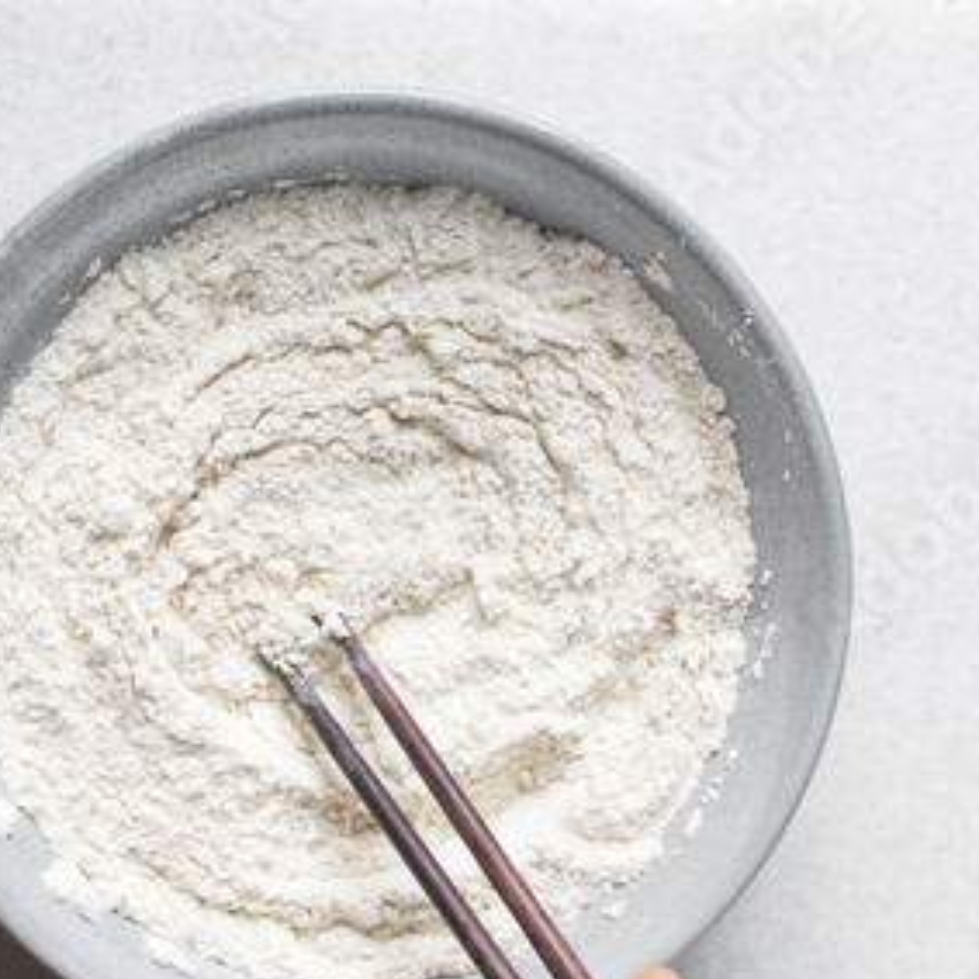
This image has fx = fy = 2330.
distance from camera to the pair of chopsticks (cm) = 50
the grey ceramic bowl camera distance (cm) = 51
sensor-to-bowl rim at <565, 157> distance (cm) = 49
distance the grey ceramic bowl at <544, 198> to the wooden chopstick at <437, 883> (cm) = 15
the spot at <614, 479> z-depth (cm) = 52
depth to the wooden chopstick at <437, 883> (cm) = 50
